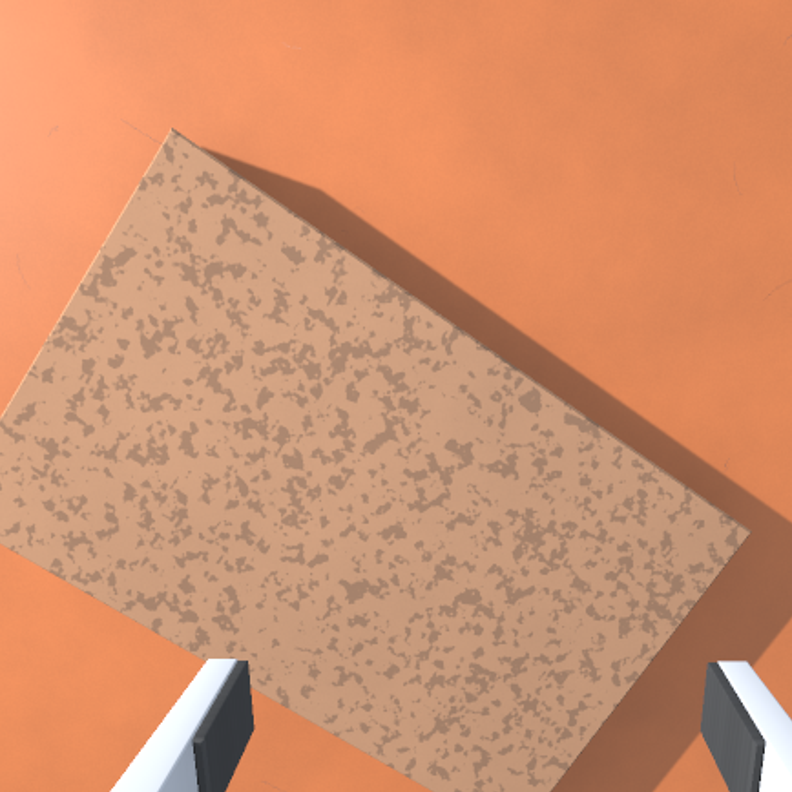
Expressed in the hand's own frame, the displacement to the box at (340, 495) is 1.6 inches left, 0.2 inches up and 3.5 inches forward.
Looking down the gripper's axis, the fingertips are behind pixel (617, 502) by 3.7 inches.
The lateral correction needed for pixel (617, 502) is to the right.
